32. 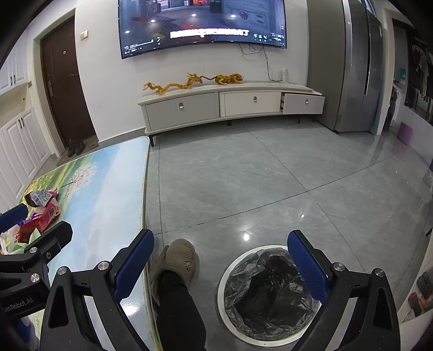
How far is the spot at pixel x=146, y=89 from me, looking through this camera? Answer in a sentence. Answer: The spot at pixel x=146, y=89 is at a depth of 1.111 m.
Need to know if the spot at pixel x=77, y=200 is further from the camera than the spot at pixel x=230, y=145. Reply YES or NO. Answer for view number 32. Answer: NO
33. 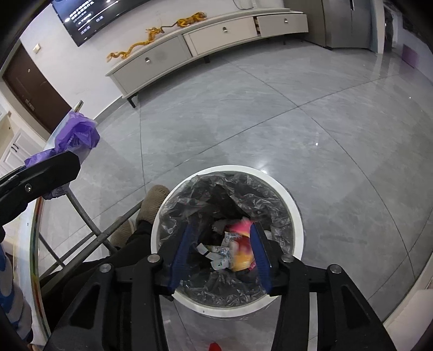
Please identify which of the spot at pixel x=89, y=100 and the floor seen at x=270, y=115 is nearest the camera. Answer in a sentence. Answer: Out of the spot at pixel x=89, y=100 and the floor seen at x=270, y=115, closest to the camera is the floor seen at x=270, y=115.
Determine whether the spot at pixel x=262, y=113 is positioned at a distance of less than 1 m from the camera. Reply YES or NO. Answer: YES
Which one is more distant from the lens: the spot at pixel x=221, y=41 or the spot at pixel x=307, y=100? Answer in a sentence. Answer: In this photo, of the spot at pixel x=221, y=41 and the spot at pixel x=307, y=100, the more distant one is the spot at pixel x=221, y=41.
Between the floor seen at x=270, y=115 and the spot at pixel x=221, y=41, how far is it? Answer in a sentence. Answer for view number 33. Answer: The distance separating the spot at pixel x=221, y=41 and the floor seen at x=270, y=115 is roughly 0.902 m.
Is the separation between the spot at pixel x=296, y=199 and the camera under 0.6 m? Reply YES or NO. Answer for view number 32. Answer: NO
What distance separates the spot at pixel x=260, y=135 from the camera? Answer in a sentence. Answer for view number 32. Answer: The photo places the spot at pixel x=260, y=135 at a depth of 1.375 m.
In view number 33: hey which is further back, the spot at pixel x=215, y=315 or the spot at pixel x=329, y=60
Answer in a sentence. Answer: Comparing the spot at pixel x=329, y=60 and the spot at pixel x=215, y=315, the more distant object is the spot at pixel x=329, y=60.
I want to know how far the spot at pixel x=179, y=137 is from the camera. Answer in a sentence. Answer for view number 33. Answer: The estimated depth of the spot at pixel x=179, y=137 from the camera is 0.772 m.
